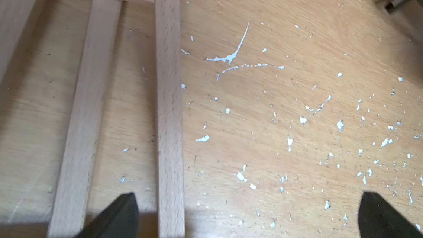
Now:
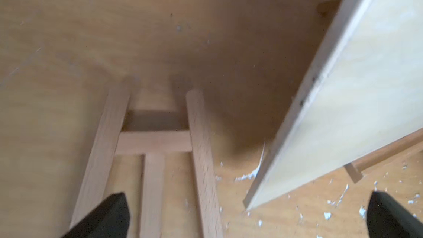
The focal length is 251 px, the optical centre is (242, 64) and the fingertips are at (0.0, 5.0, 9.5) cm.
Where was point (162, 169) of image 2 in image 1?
[114, 20]
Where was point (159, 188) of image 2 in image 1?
[108, 41]
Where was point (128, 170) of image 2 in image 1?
[70, 14]
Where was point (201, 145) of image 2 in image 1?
out of view
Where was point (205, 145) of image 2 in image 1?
[172, 0]
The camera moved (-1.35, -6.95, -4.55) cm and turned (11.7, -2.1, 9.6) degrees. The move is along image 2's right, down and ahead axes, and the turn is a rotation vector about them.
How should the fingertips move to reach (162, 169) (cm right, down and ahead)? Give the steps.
Match in image 1: (114, 20)
Lens distortion: small, but non-square pixels can throw off triangulation
Estimated depth: about 23.4 cm
Right of the camera: about -7.5 cm
Down from the camera: about 9.2 cm
Offset = (right, down, depth) - fingertips = (-7.5, 9.2, 23.4) - (0.0, 5.0, 9.5) = (-7.5, 4.2, 13.9) cm
Between the fingers? no
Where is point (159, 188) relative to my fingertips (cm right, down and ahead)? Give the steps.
Match in image 1: (108, 41)
Lens distortion: small, but non-square pixels can throw off triangulation
Estimated depth: about 22.8 cm
Right of the camera: about -7.6 cm
Down from the camera: about 10.6 cm
Offset = (right, down, depth) - fingertips = (-7.6, 10.6, 22.8) - (0.0, 5.0, 9.5) = (-7.6, 5.6, 13.3) cm
Between the fingers? no
